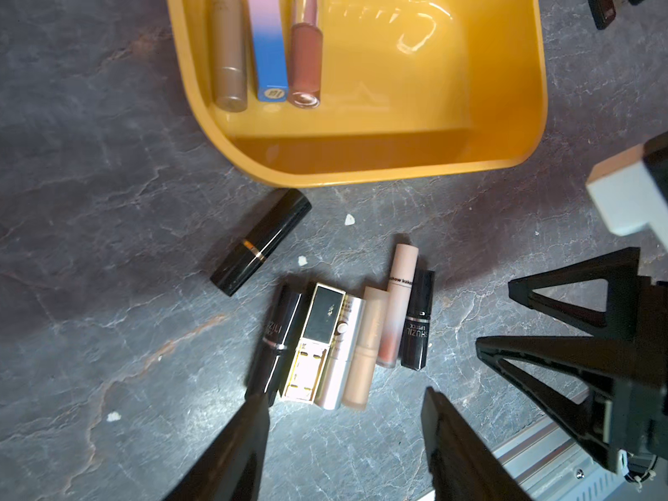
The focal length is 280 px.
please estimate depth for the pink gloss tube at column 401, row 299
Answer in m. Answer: 0.222 m
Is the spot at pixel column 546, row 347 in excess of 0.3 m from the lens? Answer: no
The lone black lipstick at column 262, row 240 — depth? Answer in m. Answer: 0.187 m
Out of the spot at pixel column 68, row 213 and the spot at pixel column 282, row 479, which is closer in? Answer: the spot at pixel column 68, row 213
